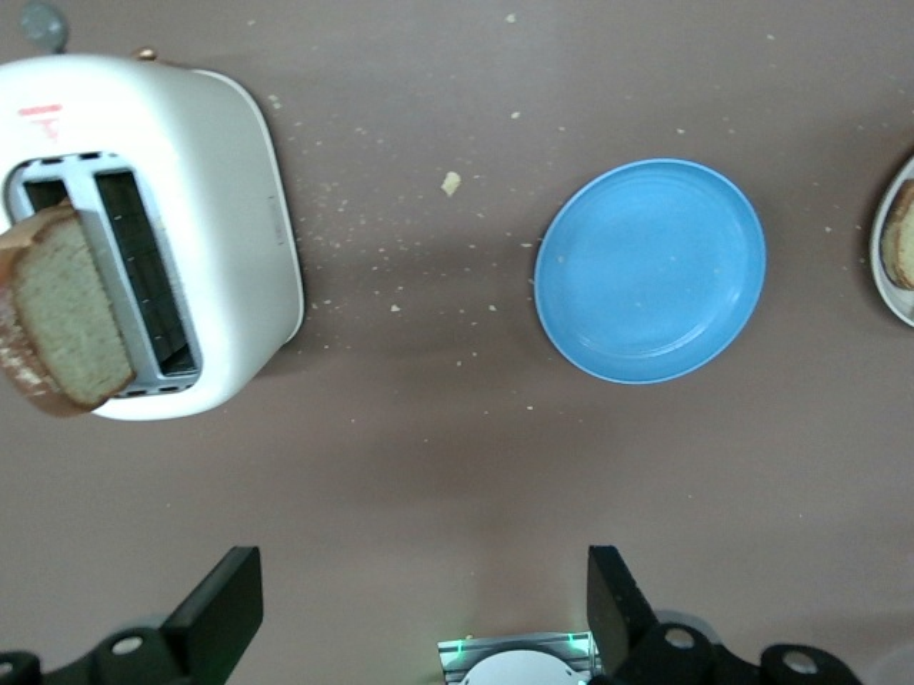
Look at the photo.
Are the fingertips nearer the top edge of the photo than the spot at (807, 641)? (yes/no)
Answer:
Yes.
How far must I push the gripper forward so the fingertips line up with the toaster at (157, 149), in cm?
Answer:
About 16cm along the axis.
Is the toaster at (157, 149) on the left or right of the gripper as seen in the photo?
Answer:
Left!
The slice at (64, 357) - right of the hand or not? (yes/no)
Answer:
no
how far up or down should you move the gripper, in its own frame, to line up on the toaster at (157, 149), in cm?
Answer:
Move 16cm up.
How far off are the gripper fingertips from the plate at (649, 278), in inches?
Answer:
16in.
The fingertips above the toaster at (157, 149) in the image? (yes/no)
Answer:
No.
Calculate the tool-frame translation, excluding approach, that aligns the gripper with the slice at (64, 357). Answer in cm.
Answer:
Go 20cm left and 5cm up.
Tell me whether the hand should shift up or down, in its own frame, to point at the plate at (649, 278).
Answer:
The gripper should go up.
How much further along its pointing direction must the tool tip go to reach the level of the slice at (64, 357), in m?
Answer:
That'd be 0.14m.
